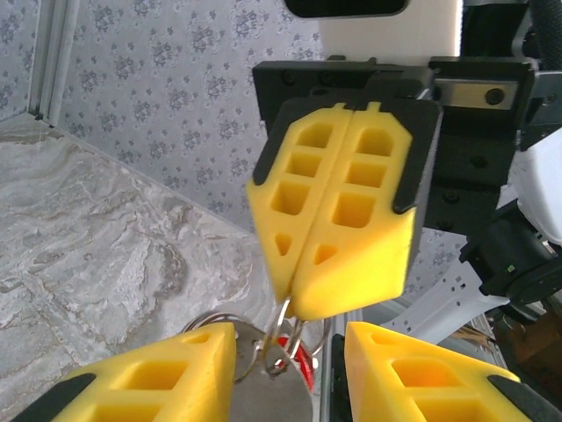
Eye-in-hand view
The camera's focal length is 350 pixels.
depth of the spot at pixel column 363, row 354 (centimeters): 7.3
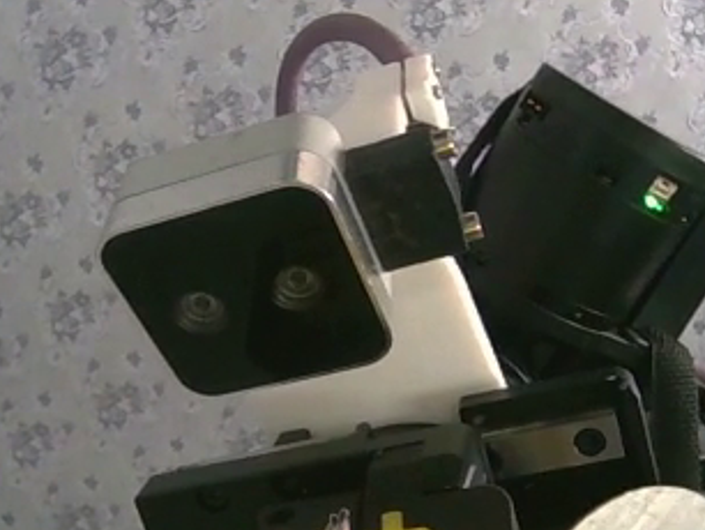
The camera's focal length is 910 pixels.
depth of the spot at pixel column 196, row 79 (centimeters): 64.2
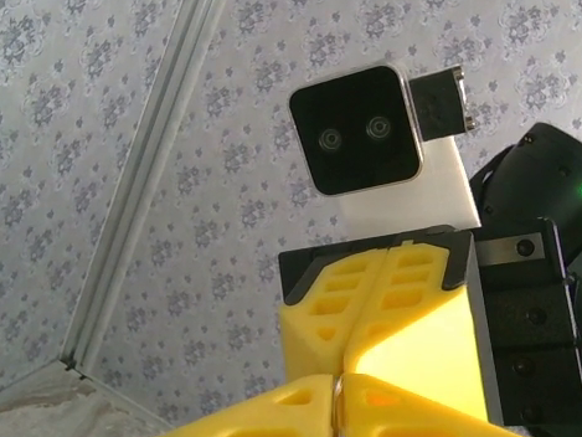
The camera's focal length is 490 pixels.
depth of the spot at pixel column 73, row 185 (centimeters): 67.8
